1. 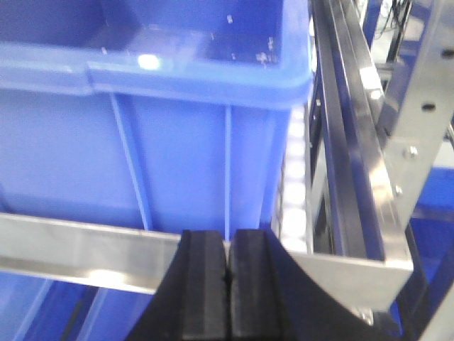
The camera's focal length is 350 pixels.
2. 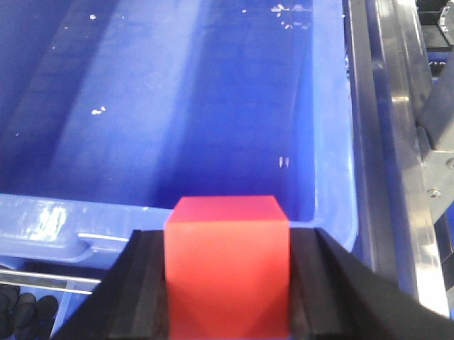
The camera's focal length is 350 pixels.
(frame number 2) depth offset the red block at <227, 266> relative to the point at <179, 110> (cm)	-31
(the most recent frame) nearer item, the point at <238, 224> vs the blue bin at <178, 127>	point at <238, 224>
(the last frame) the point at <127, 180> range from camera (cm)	36
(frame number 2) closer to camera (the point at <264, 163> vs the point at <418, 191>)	point at <418, 191>
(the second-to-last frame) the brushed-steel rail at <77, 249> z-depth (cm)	31
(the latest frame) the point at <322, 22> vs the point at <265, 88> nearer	point at <322, 22>
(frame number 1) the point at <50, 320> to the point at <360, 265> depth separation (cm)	40
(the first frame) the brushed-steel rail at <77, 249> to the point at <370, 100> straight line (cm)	38
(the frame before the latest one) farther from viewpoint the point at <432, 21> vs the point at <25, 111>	point at <432, 21>
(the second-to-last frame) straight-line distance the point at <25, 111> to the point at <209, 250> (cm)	18
